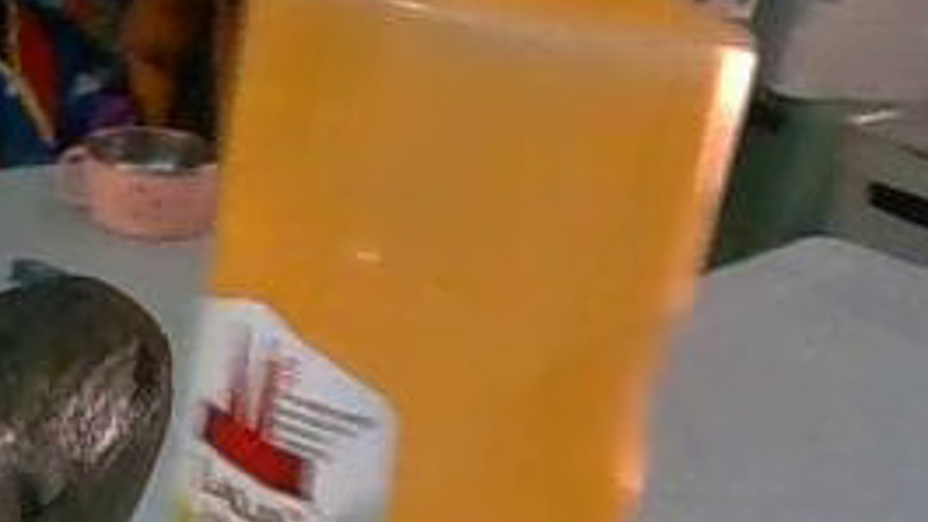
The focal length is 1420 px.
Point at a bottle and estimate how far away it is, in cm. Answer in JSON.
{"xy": [481, 127], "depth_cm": 14.2}
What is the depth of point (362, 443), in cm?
15.4
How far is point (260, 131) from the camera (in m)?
0.154
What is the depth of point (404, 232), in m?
0.146
